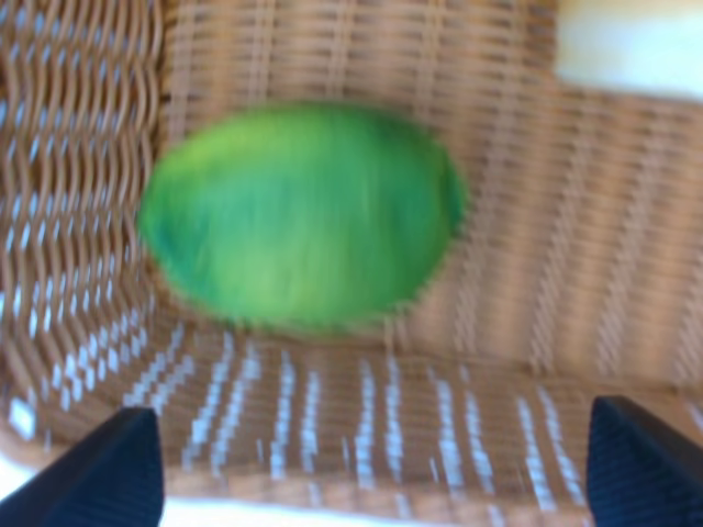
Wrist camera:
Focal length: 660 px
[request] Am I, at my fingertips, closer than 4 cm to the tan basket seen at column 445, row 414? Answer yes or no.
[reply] no
